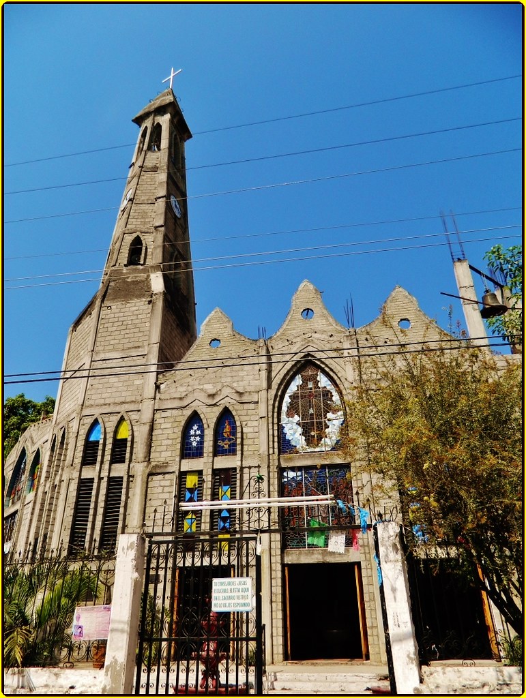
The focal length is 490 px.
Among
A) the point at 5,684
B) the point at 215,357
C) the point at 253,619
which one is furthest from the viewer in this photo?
the point at 215,357

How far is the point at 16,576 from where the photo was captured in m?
13.3

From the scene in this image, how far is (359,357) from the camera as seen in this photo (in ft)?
56.4

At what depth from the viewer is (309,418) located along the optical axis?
17.2 metres

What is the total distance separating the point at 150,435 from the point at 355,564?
8.23 m

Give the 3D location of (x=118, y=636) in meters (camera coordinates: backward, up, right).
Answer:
(-8.49, -5.00, -2.51)

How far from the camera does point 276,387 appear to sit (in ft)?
58.4

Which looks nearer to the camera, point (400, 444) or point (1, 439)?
point (1, 439)

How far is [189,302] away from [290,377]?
8761 millimetres

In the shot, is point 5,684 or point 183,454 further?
point 183,454

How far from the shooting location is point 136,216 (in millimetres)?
24438

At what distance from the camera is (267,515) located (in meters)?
15.5

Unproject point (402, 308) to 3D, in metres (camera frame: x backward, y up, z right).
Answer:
(-18.80, 1.56, 5.35)

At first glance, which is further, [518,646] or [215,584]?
[518,646]

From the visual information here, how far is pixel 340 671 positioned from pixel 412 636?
16.7 feet

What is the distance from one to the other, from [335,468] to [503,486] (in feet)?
23.8

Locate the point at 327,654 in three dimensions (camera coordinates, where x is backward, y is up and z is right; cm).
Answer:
(-1661, -1039, 220)

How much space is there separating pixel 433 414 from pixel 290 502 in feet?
16.4

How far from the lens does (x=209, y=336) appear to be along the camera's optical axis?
65.6ft

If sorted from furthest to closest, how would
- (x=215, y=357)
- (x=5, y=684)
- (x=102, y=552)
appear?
(x=215, y=357), (x=102, y=552), (x=5, y=684)

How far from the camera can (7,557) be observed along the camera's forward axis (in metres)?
19.3

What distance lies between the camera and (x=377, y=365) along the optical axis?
17000mm

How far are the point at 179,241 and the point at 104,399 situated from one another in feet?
32.0
